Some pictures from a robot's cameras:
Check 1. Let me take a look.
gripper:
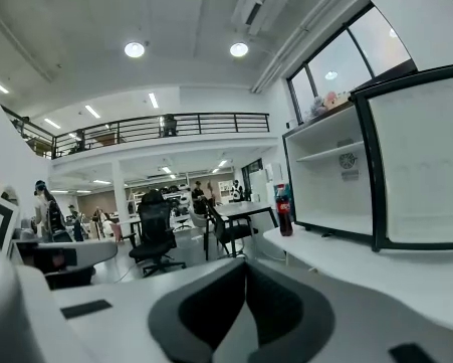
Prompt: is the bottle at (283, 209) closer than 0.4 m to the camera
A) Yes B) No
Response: B

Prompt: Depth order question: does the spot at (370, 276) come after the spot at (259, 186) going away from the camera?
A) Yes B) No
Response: B

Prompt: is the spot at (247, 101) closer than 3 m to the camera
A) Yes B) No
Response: B

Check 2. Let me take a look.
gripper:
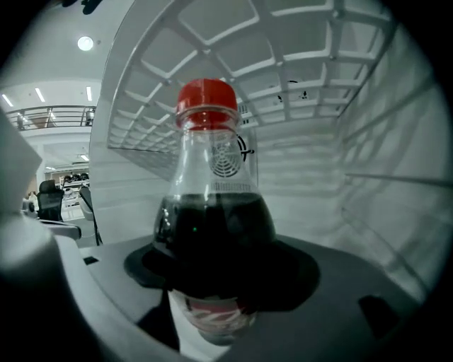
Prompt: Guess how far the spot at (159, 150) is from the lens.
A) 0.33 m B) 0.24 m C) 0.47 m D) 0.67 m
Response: B

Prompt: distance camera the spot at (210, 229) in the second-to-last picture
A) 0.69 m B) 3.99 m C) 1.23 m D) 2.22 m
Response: D

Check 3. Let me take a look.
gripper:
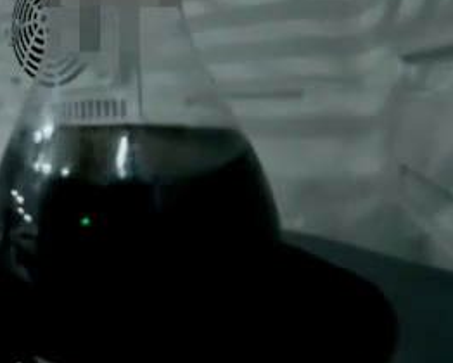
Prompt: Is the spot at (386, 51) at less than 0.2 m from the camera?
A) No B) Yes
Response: B

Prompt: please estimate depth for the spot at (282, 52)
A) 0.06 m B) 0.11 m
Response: B

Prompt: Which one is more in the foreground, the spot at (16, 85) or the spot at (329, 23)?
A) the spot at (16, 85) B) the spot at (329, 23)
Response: B

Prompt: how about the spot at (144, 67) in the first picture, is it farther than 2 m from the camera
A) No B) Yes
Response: B

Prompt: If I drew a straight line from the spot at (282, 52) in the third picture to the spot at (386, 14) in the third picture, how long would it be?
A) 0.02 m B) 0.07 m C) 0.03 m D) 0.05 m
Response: D

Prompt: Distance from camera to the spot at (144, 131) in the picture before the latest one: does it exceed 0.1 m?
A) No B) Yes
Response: B

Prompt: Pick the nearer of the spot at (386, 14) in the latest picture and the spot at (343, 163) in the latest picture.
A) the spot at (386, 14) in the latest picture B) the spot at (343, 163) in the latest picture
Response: A

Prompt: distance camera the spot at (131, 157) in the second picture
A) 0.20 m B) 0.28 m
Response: A

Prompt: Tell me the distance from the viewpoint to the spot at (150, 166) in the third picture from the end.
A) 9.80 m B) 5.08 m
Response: B

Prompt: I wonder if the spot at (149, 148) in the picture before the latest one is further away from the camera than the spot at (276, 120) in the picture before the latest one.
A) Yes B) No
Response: A

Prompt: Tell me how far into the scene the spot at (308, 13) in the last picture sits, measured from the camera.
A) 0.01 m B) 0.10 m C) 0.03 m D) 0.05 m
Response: B

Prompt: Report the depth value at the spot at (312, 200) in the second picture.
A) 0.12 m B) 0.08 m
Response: A

